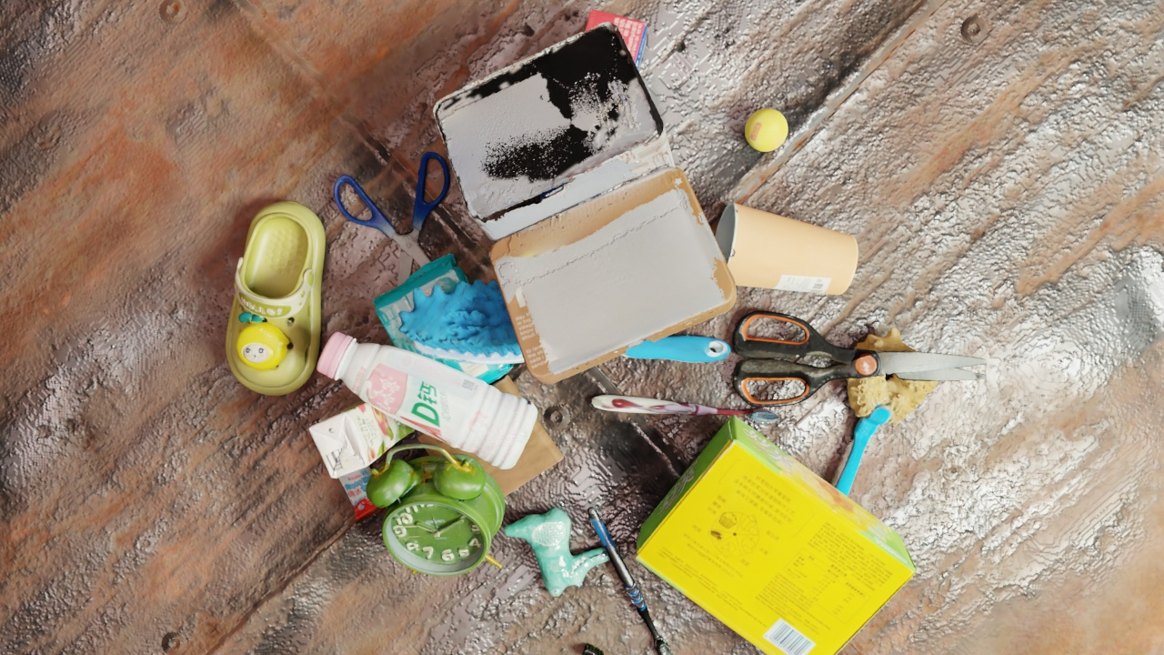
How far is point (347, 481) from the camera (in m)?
0.822
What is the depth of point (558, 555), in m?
0.821
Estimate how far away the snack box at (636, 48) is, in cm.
79.5
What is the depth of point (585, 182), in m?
0.648
